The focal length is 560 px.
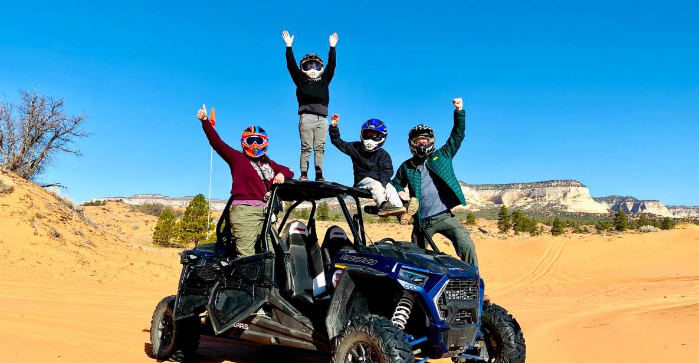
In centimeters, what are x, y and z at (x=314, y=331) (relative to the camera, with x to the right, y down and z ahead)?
(-36, 151, 568)

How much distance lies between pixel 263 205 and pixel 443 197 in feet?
7.51

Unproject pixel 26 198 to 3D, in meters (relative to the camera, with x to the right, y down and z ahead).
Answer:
(-11.94, 0.64, 20.86)

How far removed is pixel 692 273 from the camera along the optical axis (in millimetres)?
24094

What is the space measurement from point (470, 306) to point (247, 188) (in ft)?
10.5

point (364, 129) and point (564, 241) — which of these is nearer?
point (364, 129)

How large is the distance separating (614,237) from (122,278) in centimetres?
2812

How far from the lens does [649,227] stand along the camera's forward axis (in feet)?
143

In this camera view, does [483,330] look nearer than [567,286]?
Yes

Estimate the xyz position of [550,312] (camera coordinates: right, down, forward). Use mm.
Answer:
(5188, 3380, 14578)

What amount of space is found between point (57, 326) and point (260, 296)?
4.88 m

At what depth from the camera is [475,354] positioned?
5844mm

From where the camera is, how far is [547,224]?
67500 mm

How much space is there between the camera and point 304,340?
571cm

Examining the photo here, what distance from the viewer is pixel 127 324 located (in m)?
9.90

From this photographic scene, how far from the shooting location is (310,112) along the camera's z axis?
8.98 metres

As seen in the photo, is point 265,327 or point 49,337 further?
point 49,337

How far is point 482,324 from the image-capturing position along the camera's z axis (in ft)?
19.6

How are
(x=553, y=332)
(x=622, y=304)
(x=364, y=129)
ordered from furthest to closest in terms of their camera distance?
(x=622, y=304)
(x=553, y=332)
(x=364, y=129)

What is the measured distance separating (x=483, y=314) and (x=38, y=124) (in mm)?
32880

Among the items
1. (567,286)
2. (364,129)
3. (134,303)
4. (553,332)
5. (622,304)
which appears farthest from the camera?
(567,286)

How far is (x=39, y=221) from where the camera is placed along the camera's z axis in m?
19.5

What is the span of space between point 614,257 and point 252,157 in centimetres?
2711
